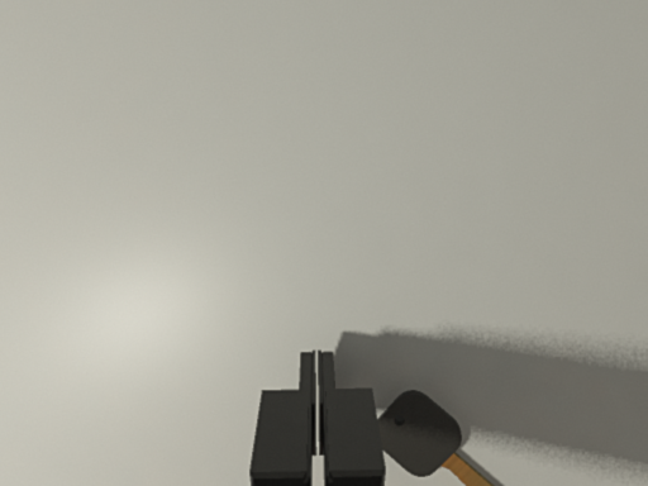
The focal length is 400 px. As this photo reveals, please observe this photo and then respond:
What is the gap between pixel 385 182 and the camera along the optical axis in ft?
0.464

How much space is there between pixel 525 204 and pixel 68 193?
0.181m

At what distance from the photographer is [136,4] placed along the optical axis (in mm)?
158

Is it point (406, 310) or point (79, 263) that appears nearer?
point (406, 310)

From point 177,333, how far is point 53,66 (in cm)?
12.4

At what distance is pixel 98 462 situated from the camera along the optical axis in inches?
7.18

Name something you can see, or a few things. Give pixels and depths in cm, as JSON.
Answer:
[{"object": "key", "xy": [424, 438], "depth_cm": 14.3}]

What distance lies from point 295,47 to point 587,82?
96mm

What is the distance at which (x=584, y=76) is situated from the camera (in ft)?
0.408

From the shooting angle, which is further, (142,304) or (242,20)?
(142,304)

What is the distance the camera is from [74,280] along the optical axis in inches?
6.95

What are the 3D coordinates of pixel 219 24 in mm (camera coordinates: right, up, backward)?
(-39, 82, -150)

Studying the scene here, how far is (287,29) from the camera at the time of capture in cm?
14.5

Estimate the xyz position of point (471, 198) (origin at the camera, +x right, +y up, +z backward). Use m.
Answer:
(0.050, 0.015, -0.135)

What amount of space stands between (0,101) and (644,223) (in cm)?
25.4

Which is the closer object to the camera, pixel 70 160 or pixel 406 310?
pixel 406 310

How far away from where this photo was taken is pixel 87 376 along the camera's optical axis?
179mm

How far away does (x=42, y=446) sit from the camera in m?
0.189
